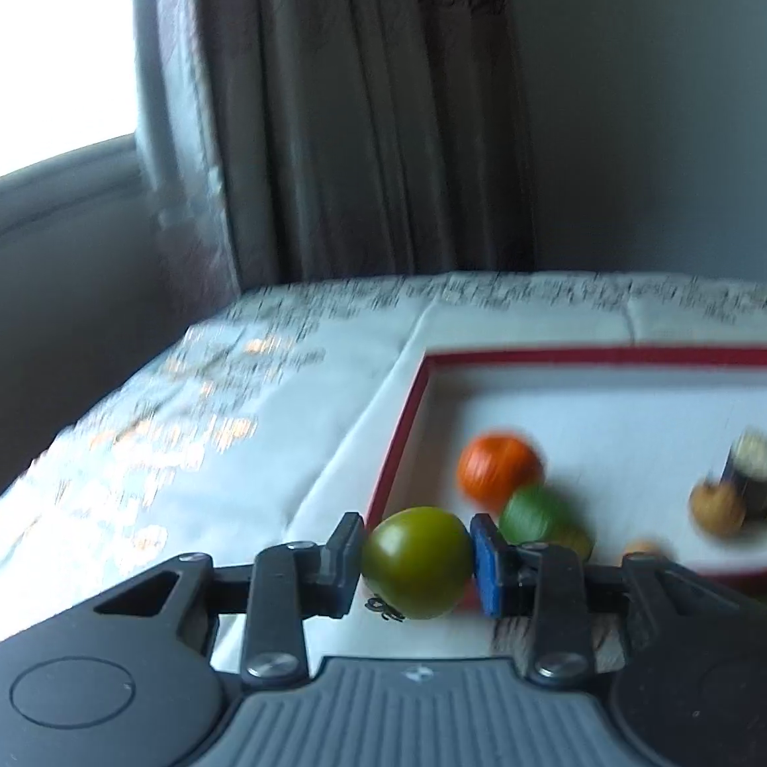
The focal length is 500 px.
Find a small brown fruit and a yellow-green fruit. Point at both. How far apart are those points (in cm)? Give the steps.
Small brown fruit: at (717, 508), depth ≈ 19.8 cm
Yellow-green fruit: at (419, 552), depth ≈ 12.8 cm
Offset in the image plane ≈ 14.0 cm
Depth offset = 19.8 - 12.8 = 7.0 cm
Straight-line distance = sqrt(offset in the image plane^2 + depth offset^2) = sqrt(14.0^2 + 7.0^2) = 15.7 cm
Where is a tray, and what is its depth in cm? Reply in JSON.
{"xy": [629, 424], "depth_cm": 29.4}
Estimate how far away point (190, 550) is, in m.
0.25
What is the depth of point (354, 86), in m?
0.70
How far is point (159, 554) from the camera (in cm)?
24.5
